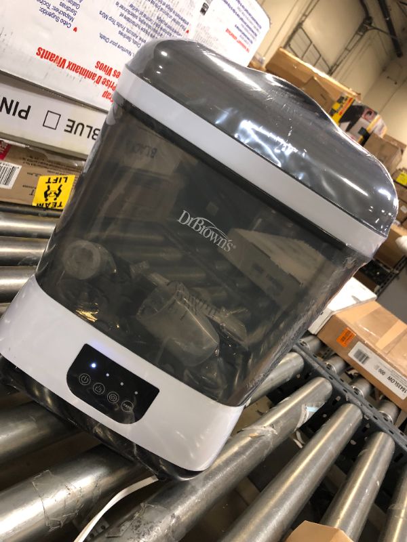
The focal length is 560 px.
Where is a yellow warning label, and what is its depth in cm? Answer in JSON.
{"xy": [53, 191], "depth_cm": 90.9}
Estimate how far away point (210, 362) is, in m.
0.579
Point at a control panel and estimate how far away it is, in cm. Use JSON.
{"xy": [110, 386], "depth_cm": 56.9}
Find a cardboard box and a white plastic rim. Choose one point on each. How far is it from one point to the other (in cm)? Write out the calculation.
Cardboard box: pixel (304, 74), depth ~ 193.5 cm
White plastic rim: pixel (248, 164), depth ~ 52.1 cm
Difference in the image plane ~ 66.0 cm
Depth difference = 193.5 - 52.1 = 141.4 cm
Straight-line distance = sqrt(difference in the image plane**2 + depth difference**2) = sqrt(66.0**2 + 141.4**2) = 156.0 cm
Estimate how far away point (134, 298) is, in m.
0.575
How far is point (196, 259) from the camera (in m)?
0.556
